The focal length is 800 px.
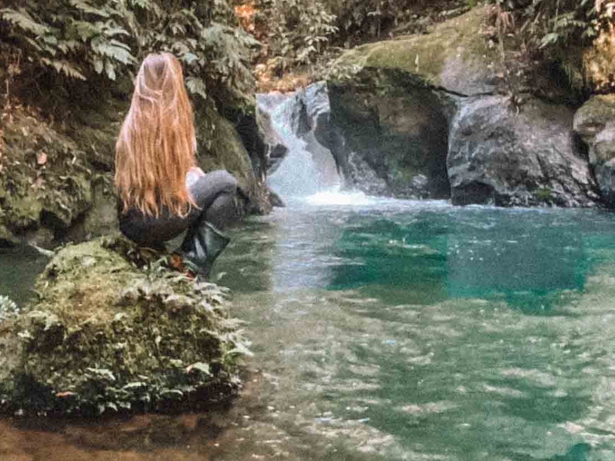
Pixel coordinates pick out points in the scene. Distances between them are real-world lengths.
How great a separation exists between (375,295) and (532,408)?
3195 millimetres

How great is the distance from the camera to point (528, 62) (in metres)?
16.7

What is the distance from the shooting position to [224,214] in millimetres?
5220

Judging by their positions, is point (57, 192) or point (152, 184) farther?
point (57, 192)

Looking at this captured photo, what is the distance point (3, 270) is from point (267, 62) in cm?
1476

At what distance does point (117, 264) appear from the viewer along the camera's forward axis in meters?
4.86

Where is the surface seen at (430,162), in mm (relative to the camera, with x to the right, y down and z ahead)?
(2709, -1488, 17929)

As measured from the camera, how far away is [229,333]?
4884 millimetres

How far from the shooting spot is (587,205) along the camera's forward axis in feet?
49.4

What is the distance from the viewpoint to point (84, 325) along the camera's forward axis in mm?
4392

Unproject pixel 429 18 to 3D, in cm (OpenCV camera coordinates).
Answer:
(328, -571, 2196)

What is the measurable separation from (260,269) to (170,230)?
13.3 feet

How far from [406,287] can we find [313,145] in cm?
1281

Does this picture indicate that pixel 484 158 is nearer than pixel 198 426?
No

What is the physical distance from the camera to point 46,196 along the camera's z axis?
9748 millimetres

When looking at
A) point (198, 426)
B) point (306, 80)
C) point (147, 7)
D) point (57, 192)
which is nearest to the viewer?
point (198, 426)

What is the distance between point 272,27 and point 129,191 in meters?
17.8

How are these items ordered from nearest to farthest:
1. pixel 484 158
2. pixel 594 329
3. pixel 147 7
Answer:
pixel 594 329 < pixel 147 7 < pixel 484 158

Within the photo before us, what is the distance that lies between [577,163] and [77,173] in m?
9.60

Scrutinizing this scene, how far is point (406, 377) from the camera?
5115 mm

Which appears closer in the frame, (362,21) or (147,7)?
(147,7)

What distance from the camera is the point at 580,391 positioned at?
480 centimetres

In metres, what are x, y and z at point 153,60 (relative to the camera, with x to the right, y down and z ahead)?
(-0.96, -1.04, 4.95)
